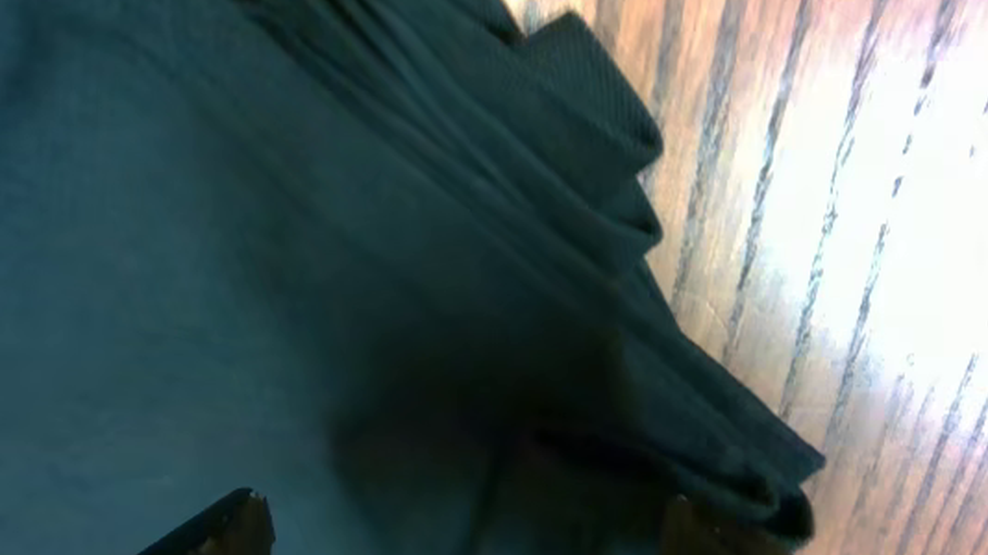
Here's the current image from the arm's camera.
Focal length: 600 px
Query: Please give the three-axis offset from the jaws to the black garment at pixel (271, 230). In cm, please. Format: JSON Use signs: + is right and down and forward.
Result: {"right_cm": -3.5, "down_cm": -3.8, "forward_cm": 3.1}
